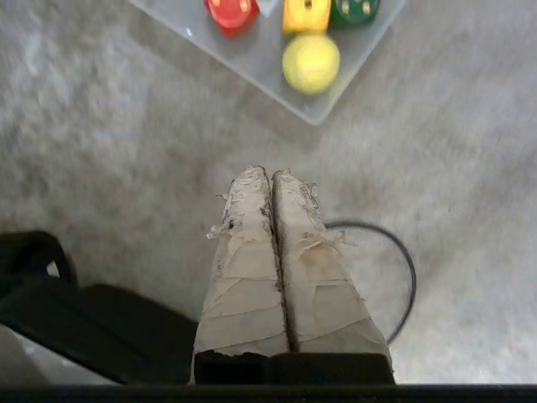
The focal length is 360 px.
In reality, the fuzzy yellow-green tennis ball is 0.062 metres wide.
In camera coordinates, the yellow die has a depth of 0.386 metres.
